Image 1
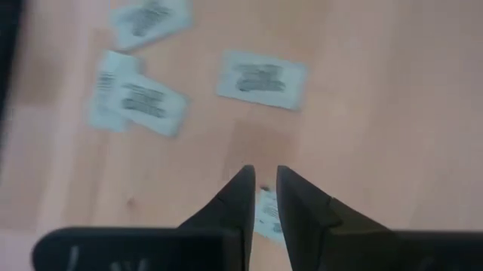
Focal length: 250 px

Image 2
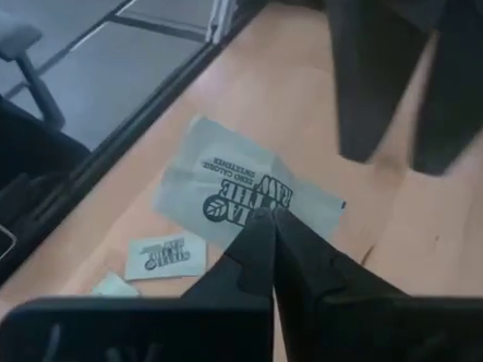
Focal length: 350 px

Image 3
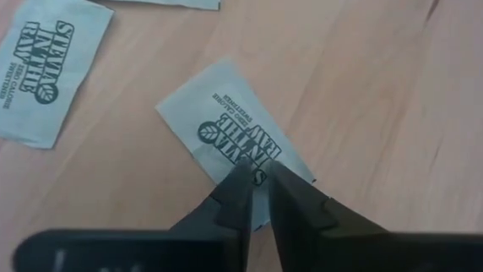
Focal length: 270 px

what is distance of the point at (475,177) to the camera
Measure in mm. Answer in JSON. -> {"answer_mm": 125}
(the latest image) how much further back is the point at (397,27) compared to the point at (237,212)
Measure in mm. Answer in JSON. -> {"answer_mm": 61}
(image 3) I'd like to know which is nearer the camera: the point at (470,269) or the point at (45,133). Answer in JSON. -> {"answer": "point at (470,269)"}
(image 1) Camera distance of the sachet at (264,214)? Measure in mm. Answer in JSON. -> {"answer_mm": 188}
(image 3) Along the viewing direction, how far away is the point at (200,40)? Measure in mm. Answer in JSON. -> {"answer_mm": 115}
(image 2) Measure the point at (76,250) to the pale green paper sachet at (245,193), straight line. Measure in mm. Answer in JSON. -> {"answer_mm": 222}
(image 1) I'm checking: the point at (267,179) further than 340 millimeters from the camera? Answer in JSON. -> {"answer": false}
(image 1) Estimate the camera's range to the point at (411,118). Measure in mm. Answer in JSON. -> {"answer_mm": 172}
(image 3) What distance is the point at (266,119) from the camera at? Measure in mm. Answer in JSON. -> {"answer_mm": 115}
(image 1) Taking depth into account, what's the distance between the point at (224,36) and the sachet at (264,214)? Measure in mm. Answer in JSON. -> {"answer_mm": 138}
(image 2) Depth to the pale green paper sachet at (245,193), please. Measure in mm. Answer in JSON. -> {"answer_mm": 113}
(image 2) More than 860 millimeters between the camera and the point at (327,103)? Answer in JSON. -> {"answer": false}
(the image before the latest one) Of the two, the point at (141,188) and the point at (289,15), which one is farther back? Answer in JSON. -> {"answer": "point at (289,15)"}
